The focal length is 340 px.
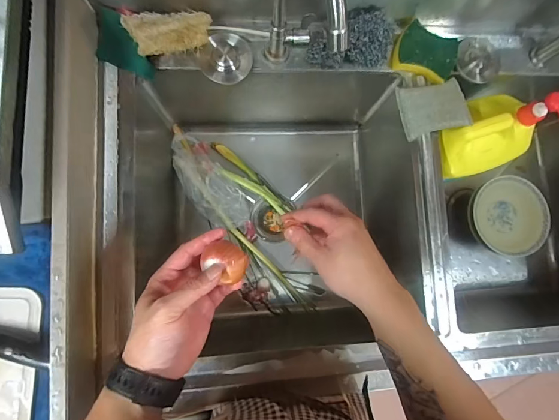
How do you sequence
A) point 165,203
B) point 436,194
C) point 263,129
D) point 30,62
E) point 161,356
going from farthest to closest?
point 263,129 → point 165,203 → point 436,194 → point 30,62 → point 161,356

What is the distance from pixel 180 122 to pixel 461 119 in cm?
60.0

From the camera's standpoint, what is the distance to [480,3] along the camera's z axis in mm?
567

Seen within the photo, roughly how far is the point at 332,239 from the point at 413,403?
0.591 ft

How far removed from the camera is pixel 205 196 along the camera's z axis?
773mm

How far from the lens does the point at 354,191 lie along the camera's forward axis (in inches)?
32.68

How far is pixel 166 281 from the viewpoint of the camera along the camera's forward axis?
34.6cm

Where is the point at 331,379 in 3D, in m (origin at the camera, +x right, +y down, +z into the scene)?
(0.083, 0.265, 0.532)

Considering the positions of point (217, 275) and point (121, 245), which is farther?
point (121, 245)

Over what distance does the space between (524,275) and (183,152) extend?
888 mm

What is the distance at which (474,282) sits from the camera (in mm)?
832

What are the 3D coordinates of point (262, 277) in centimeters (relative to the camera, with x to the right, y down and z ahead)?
(-3.8, 15.6, 79.7)

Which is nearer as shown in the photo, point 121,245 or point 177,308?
point 177,308

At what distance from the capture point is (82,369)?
1.546ft

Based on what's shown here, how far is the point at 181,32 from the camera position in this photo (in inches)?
20.13

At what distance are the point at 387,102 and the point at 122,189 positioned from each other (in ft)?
1.681

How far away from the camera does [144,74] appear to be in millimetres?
547

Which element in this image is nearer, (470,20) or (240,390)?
(240,390)

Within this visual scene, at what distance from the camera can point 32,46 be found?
1.603 ft

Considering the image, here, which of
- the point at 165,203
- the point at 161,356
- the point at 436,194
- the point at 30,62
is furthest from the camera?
the point at 165,203

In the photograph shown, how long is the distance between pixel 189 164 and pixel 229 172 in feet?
0.298

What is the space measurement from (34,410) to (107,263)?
0.651 ft

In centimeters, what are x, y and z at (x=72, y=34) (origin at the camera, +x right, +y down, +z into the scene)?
(-27.8, -23.7, 48.1)
